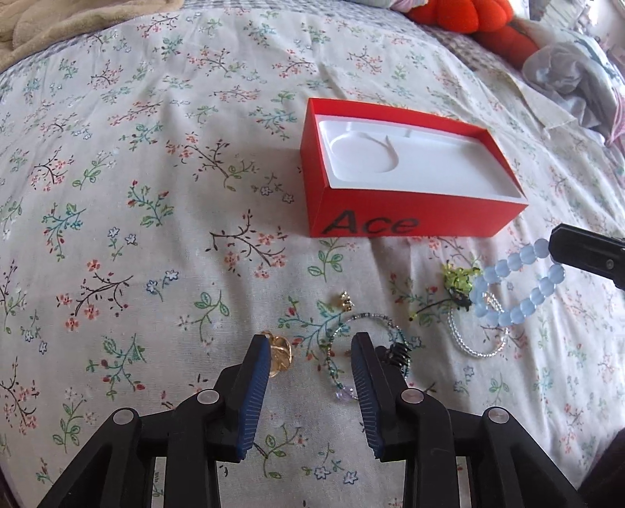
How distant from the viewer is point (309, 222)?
0.690 feet

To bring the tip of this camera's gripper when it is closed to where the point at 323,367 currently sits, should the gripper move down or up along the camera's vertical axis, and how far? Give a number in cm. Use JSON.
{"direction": "down", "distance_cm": 3.0}

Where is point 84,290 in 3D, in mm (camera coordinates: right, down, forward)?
(-157, 19, 151)

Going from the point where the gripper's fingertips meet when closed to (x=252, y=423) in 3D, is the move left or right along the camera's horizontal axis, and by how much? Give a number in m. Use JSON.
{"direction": "left", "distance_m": 0.020}

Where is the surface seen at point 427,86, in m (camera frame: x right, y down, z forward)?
(0.181, -0.282, 0.370)

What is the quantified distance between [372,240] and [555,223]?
29.0 cm

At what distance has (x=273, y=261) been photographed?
0.193m

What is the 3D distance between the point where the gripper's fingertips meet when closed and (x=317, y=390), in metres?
0.054

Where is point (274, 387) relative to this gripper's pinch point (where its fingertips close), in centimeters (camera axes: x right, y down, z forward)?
(-2.3, 4.0, 2.9)

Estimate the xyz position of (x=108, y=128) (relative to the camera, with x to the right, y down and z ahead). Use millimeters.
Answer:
(-208, -136, 212)

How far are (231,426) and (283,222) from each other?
0.157 m

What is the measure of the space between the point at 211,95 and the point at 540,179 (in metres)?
0.456

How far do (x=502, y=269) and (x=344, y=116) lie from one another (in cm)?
16.5

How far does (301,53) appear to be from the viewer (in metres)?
0.323

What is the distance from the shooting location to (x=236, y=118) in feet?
0.813

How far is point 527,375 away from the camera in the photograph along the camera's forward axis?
18.0cm

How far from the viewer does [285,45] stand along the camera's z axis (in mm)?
312

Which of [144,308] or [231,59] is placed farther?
[231,59]

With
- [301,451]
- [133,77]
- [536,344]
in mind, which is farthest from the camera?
[133,77]

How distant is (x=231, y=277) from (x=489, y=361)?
0.200m

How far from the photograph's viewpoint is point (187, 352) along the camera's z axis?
0.513 feet

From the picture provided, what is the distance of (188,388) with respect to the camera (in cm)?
14.7

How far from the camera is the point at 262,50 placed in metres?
0.307

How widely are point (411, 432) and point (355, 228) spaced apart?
0.499 feet

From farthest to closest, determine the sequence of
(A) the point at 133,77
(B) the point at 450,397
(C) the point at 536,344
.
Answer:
(A) the point at 133,77, (C) the point at 536,344, (B) the point at 450,397

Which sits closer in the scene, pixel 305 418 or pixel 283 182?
pixel 305 418

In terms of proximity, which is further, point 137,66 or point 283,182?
point 137,66
